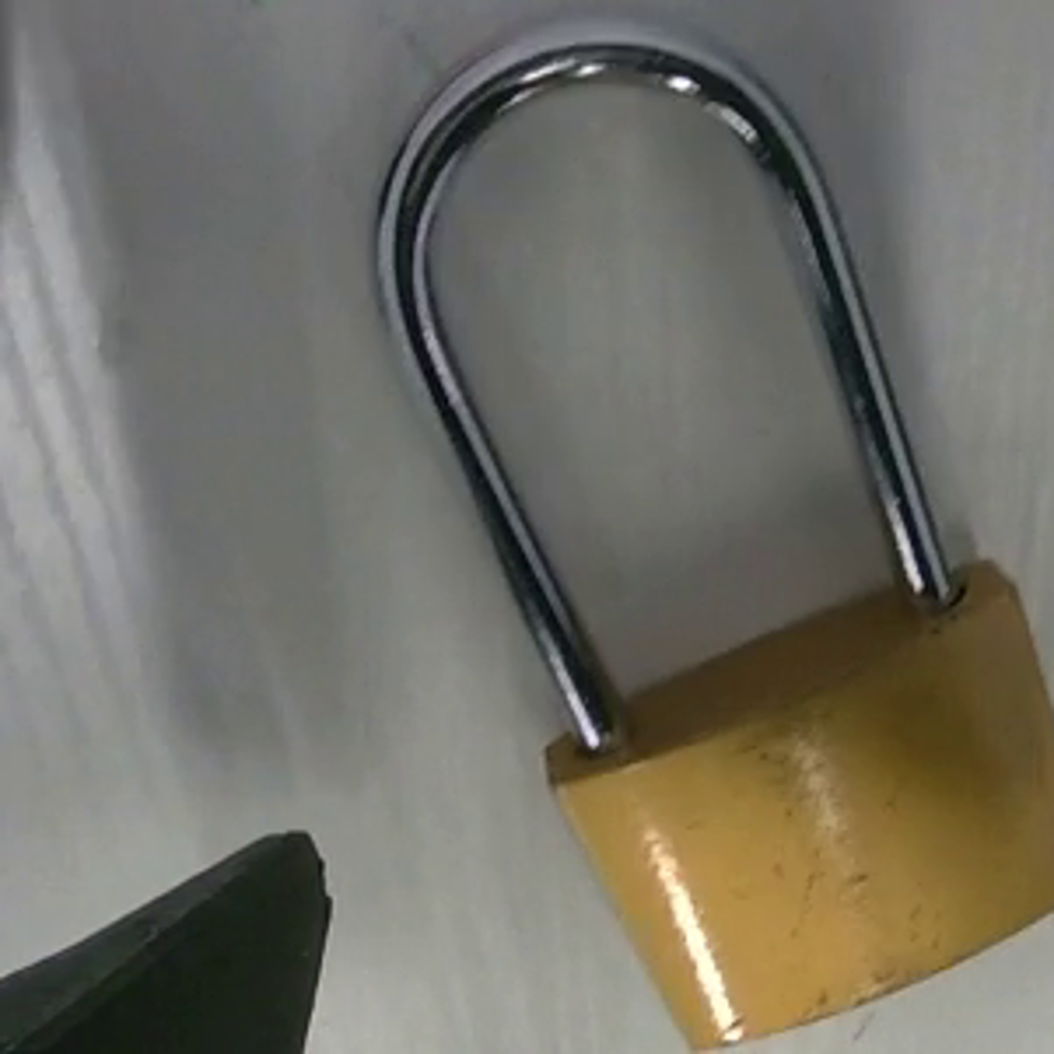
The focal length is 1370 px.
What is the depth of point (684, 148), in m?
0.133
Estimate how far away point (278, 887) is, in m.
0.135
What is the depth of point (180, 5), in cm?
11.9
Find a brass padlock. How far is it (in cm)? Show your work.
Position in the image: (828, 810)
Edge pixels: (491, 57), (918, 979)
Apparent span = sqrt((918 - 491)^2 + (979 - 57)^2) = 1016 px
Physical span ≈ 11.2 cm
Distance = focal length * physical span / apparent span = 1370 * 11.2 / 1016 = 15.1 cm
